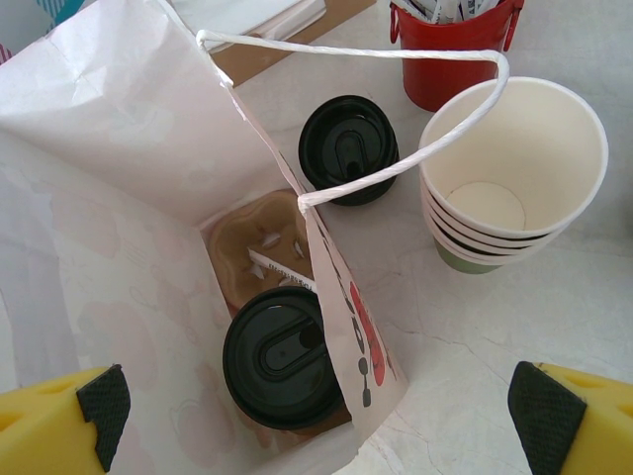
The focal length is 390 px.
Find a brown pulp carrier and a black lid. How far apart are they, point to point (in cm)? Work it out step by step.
Brown pulp carrier: at (259, 230), depth ≈ 39.1 cm
Black lid: at (285, 356), depth ≈ 24.1 cm
Gap across the image ≈ 8.9 cm
Depth gap = 39.1 − 24.1 = 15.0 cm
Straight-line distance = √(gap across the image² + depth gap²) = √(8.9² + 15.0²) = 17.4 cm
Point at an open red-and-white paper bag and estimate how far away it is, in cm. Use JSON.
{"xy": [109, 129], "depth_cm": 22.7}
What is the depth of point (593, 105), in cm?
36.1
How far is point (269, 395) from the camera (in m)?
0.234
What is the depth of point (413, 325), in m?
0.348
